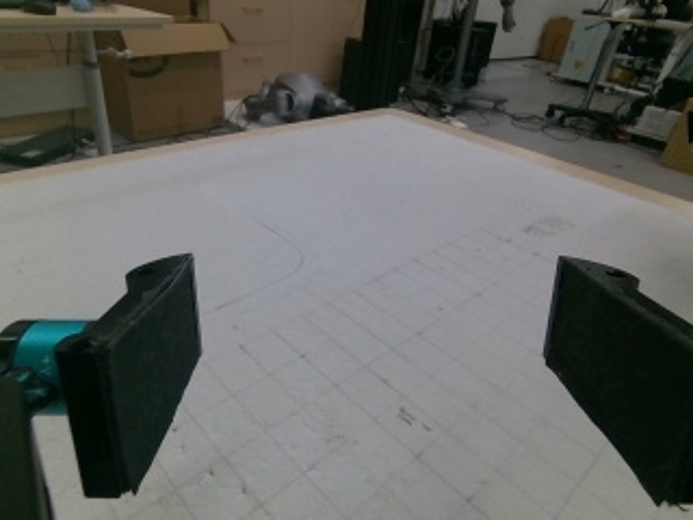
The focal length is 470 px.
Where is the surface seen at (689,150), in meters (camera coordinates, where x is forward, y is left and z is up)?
(2.596, -1.851, 0.591)

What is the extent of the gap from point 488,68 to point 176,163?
4948 mm

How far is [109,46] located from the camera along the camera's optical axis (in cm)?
204.6

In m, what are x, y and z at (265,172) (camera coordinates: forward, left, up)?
(0.421, 0.073, 0.079)

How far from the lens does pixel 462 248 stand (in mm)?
338

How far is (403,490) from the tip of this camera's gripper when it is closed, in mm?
100

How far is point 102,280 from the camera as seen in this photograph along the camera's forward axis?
26.2 cm

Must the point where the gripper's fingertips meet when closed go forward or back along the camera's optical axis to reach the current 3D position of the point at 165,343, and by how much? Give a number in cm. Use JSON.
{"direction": "back", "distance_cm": 3.3}

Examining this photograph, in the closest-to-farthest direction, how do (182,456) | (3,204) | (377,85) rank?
(182,456), (3,204), (377,85)

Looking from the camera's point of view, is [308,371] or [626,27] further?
[626,27]

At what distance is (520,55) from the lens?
204.52 inches

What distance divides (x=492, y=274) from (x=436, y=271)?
0.038 meters

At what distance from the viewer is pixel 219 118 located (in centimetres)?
250.5

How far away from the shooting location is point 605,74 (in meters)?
3.700

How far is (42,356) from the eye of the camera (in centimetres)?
7.2

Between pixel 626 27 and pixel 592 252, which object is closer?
pixel 592 252

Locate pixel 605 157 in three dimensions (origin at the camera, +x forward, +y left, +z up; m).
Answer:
(2.730, -1.475, 0.588)

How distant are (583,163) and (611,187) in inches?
93.12

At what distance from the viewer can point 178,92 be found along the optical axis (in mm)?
2281

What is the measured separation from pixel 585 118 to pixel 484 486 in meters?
3.693

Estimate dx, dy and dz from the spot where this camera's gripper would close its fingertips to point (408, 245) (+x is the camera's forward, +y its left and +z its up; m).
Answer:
(0.218, -0.038, 0.017)

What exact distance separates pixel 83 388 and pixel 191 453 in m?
0.130

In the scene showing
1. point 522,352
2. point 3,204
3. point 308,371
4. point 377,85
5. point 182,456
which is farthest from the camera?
point 377,85

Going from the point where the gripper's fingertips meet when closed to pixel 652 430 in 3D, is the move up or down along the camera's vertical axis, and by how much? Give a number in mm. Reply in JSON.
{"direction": "down", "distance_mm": 18}

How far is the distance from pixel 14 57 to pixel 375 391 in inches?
92.89

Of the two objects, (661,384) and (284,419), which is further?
(284,419)

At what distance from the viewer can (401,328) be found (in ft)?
0.834
